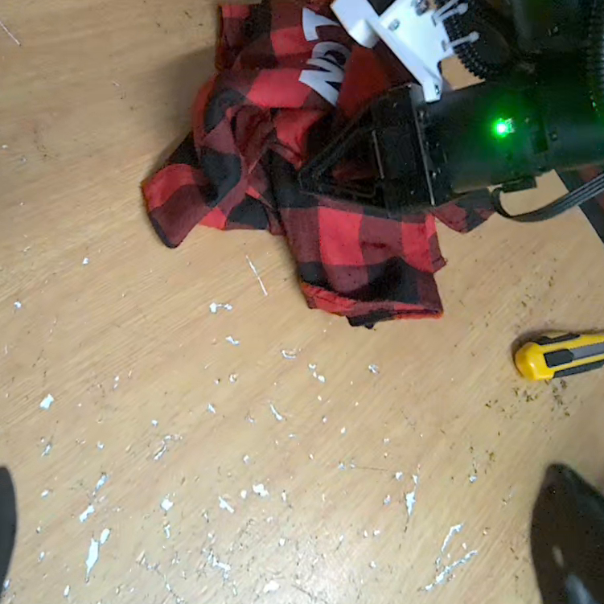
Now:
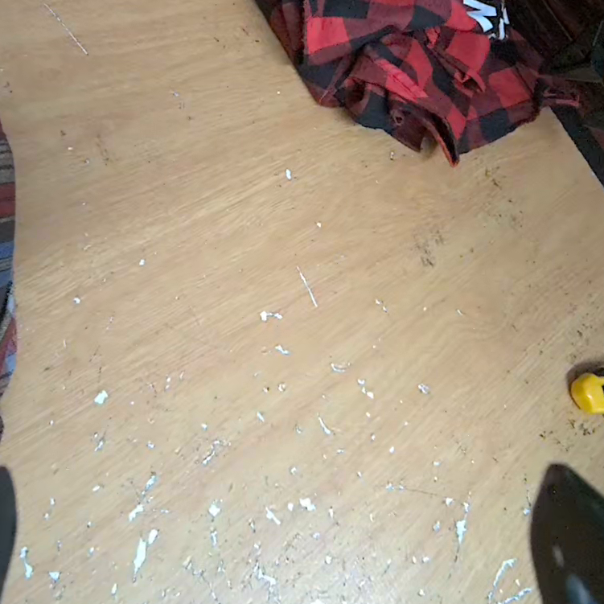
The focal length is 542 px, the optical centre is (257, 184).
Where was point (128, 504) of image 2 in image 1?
[78, 506]
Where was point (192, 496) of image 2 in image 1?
[144, 492]
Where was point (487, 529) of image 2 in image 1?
[435, 498]
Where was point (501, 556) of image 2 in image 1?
[449, 523]
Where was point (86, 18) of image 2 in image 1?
[18, 6]
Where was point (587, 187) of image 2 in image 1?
hidden
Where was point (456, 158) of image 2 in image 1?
hidden
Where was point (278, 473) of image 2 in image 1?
[230, 461]
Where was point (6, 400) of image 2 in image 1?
out of view
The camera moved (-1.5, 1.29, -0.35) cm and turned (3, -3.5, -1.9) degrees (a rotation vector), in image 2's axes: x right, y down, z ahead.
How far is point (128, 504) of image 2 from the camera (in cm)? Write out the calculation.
In image 1: (78, 506)
Lens distortion: small, but non-square pixels can throw off triangulation
Estimated depth ~ 30.1 cm
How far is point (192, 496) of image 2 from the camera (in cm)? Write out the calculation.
In image 1: (144, 492)
Lens distortion: small, but non-square pixels can throw off triangulation
Estimated depth ~ 31.4 cm
